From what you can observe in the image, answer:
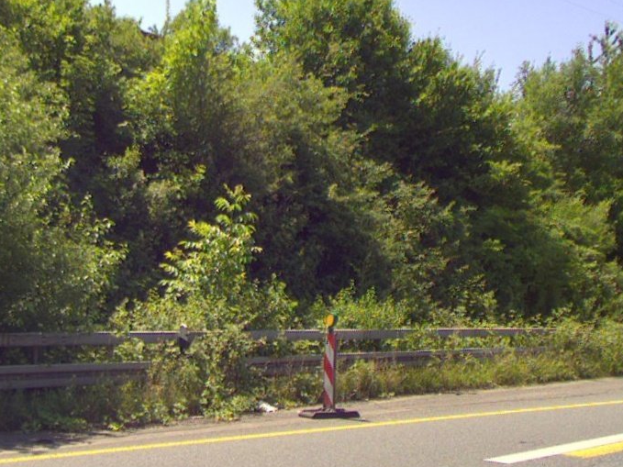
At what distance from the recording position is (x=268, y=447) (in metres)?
9.93

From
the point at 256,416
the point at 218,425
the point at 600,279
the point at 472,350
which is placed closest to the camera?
the point at 218,425

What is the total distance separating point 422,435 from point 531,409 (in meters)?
3.89

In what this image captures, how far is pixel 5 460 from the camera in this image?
8625mm

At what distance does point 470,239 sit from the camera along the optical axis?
2827 cm

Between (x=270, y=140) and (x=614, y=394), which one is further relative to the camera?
(x=270, y=140)

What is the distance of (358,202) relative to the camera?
25095 millimetres

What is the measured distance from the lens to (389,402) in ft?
50.9

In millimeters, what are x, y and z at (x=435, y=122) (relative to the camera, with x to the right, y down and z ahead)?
(3715, -3260, 29672)

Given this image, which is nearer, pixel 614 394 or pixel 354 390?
pixel 354 390

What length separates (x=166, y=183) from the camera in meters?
18.1

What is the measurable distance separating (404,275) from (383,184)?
532 centimetres

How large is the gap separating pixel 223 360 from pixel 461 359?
6.91m

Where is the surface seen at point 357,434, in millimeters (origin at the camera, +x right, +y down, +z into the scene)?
(539, 2351, 11142)

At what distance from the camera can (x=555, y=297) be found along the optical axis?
96.7 ft

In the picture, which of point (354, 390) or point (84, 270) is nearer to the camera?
point (84, 270)

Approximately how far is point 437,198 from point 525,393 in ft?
32.6

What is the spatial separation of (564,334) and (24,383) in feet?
49.9

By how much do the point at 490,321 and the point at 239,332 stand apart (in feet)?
41.0

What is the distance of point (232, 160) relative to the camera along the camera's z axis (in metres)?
20.5

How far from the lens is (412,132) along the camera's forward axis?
29494 millimetres

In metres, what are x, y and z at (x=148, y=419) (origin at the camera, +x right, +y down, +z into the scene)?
(-2.19, 2.41, 11.97)

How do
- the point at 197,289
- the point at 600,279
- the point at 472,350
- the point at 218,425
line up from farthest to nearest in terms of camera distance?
the point at 600,279, the point at 472,350, the point at 197,289, the point at 218,425
